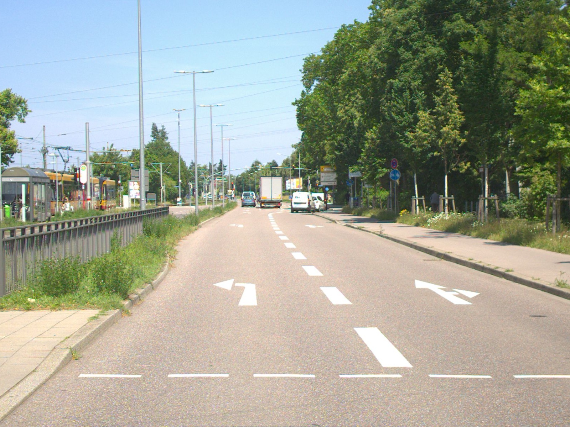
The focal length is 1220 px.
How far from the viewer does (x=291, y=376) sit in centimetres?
1008

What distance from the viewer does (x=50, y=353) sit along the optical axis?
10.7 m

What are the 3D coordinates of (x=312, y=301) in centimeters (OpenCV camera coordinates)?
(38, 122, 1700)

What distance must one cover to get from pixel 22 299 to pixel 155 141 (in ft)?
88.3

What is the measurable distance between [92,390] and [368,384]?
2146 millimetres

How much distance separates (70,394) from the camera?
9196 millimetres

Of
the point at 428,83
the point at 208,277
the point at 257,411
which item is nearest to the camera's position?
the point at 257,411

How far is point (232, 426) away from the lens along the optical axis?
7.87 m

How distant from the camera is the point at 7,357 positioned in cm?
1050

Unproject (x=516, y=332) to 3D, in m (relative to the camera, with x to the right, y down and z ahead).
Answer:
(2.50, 1.28, 13.26)

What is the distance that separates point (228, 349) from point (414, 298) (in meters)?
6.36

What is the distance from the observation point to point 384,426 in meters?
7.88

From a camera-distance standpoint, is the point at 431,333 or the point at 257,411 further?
the point at 431,333

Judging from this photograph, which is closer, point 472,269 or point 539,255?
point 472,269

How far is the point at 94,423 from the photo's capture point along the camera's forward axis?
7942 mm

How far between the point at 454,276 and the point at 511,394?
535 inches

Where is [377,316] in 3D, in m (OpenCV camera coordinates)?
(1.13, 1.26, 14.93)

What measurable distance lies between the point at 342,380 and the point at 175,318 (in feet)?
17.0

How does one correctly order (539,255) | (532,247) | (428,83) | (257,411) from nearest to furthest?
(257,411), (539,255), (532,247), (428,83)

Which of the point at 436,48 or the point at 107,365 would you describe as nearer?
the point at 107,365

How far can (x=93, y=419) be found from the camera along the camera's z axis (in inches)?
319

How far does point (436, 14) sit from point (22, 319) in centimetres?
4901

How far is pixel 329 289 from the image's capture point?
750 inches
